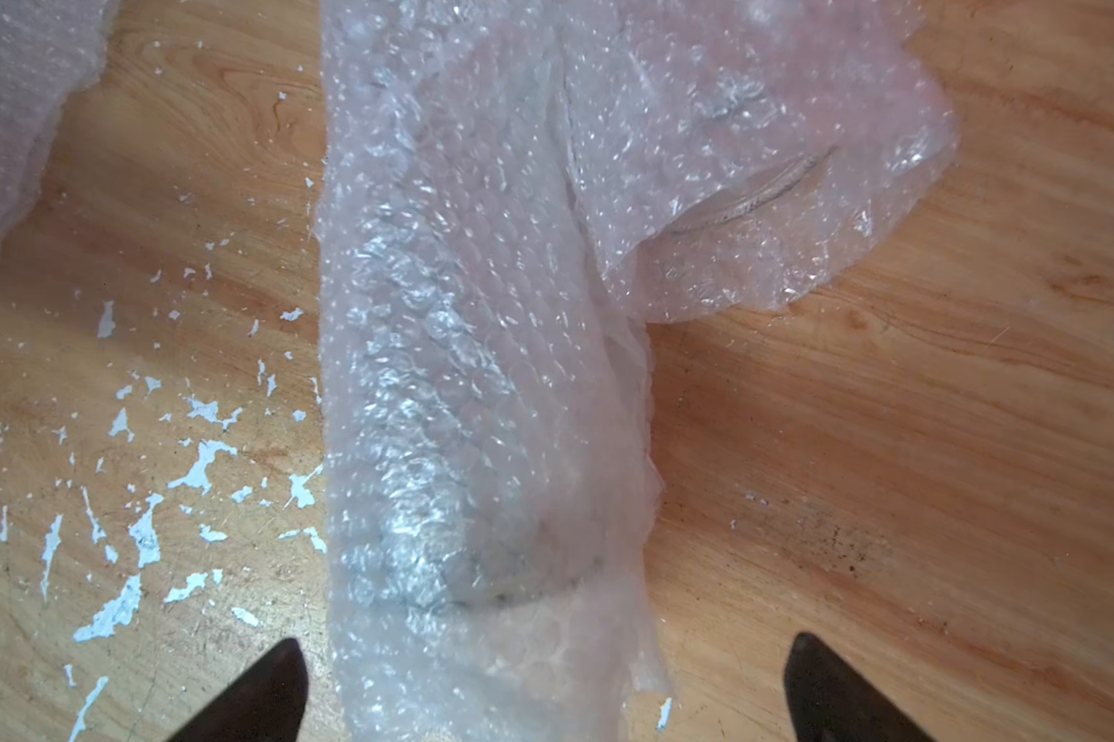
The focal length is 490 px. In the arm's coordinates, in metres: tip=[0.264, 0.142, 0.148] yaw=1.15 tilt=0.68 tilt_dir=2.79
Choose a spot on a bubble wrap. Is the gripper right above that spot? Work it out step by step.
Bubble wrap: pixel (630, 141)
Spot straight below the gripper: (561, 615)
Gap right in the image ≈ 0.021 m
Gap up in the image ≈ 0.133 m
Image right, in the arm's axes = (cos(yaw), sin(yaw)) = (cos(1.15), sin(1.15)) = (0.408, 0.913)
Image up, in the arm's axes = (-sin(yaw), cos(yaw)) = (-0.913, 0.408)
Move = gap right × image right + gap up × image up = 0.021 × (0.408, 0.913) + 0.133 × (-0.913, 0.408) = (-0.113, 0.073) m
Goal = tip + move = (0.264, 0.142) + (-0.113, 0.073) = (0.151, 0.215) m
Distance to move = √((-0.113)² + 0.073²) = 0.135 m
Lined up (within 0.02 m)? 0.135 ≥ 0.02, so no
